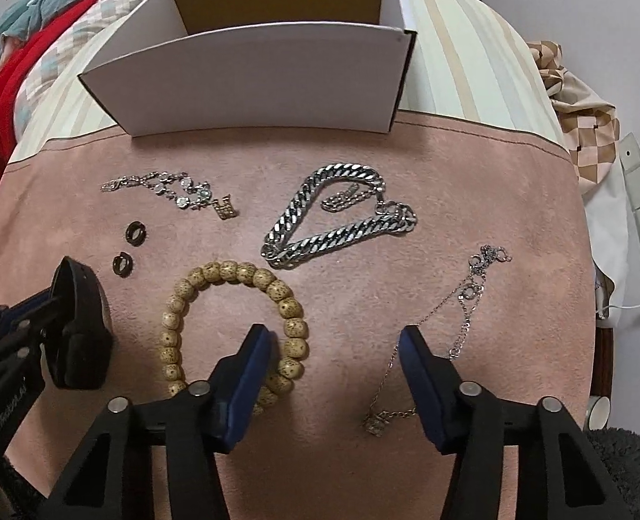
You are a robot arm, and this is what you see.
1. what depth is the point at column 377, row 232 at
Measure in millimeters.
Close to 134 mm.
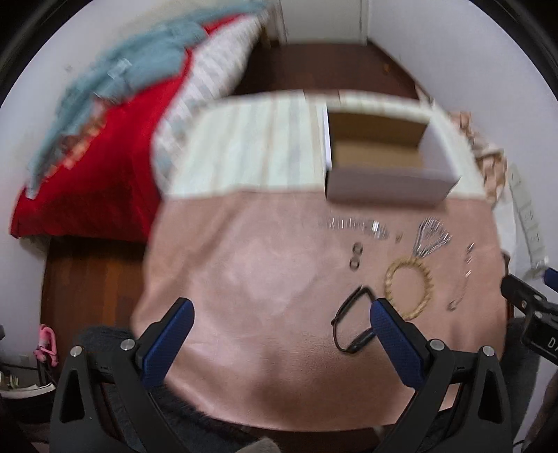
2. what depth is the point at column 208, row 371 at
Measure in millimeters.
Close to 209 mm.
